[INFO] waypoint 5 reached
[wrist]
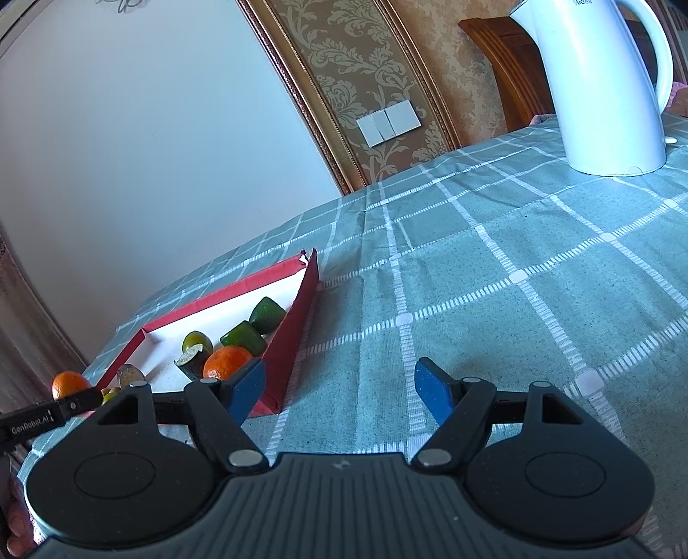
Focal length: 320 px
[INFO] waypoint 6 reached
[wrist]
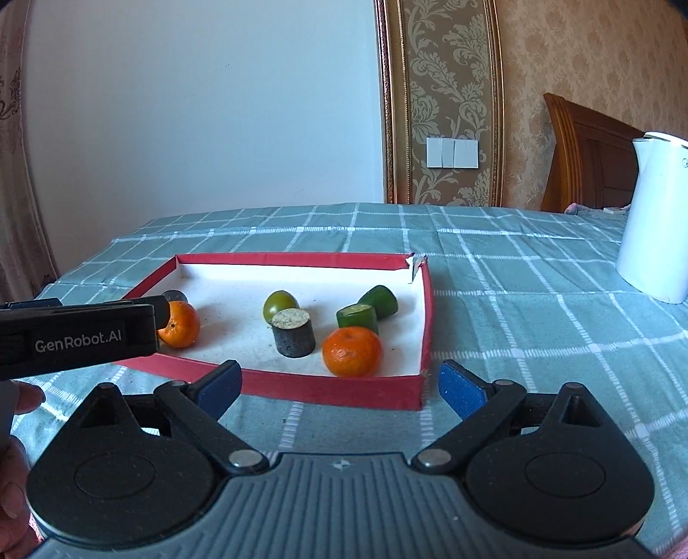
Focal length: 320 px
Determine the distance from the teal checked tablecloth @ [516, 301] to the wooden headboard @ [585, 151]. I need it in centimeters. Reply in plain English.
The wooden headboard @ [585, 151] lies at a distance from the teal checked tablecloth @ [516, 301] of about 99.7 centimetres.
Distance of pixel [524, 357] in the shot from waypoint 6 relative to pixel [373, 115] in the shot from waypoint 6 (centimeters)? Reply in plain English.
The vector from pixel [373, 115] in the shot from waypoint 6 to pixel [524, 357] in the shot from waypoint 6 has a length of 78.4 centimetres.
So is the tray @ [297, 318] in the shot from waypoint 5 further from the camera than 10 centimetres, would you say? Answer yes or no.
yes
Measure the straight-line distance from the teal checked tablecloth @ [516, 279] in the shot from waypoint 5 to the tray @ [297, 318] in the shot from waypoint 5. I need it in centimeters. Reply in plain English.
distance from the teal checked tablecloth @ [516, 279] in the shot from waypoint 5 to the tray @ [297, 318] in the shot from waypoint 5 is roughly 17.8 centimetres
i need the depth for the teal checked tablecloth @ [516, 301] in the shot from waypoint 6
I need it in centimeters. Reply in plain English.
From where the picture was taken, the teal checked tablecloth @ [516, 301] in the shot from waypoint 6 is about 31.9 centimetres away.
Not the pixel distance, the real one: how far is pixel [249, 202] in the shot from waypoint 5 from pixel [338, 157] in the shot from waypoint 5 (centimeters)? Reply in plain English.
The actual distance between pixel [249, 202] in the shot from waypoint 5 and pixel [338, 157] in the shot from waypoint 5 is close to 29.1 centimetres.
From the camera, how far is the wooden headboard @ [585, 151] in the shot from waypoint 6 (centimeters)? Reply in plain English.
In camera coordinates, the wooden headboard @ [585, 151] in the shot from waypoint 6 has a depth of 83.2 centimetres.
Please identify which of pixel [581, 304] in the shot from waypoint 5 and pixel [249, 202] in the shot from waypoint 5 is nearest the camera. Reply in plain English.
Out of pixel [581, 304] in the shot from waypoint 5 and pixel [249, 202] in the shot from waypoint 5, closest to the camera is pixel [581, 304] in the shot from waypoint 5.
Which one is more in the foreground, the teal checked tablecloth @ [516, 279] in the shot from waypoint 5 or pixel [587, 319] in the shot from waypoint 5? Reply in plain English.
Of the teal checked tablecloth @ [516, 279] in the shot from waypoint 5 and pixel [587, 319] in the shot from waypoint 5, the shallower in depth is pixel [587, 319] in the shot from waypoint 5.
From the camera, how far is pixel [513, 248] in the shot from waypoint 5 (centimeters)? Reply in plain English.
In camera coordinates, pixel [513, 248] in the shot from waypoint 5 has a depth of 23.7 centimetres.
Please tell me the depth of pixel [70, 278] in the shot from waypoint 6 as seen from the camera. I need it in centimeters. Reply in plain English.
Along the camera's viewing axis, pixel [70, 278] in the shot from waypoint 6 is 45.0 centimetres out.
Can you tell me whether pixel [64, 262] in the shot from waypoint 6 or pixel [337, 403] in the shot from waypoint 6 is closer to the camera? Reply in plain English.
Depth-wise, of pixel [64, 262] in the shot from waypoint 6 and pixel [337, 403] in the shot from waypoint 6, the nearer is pixel [337, 403] in the shot from waypoint 6.
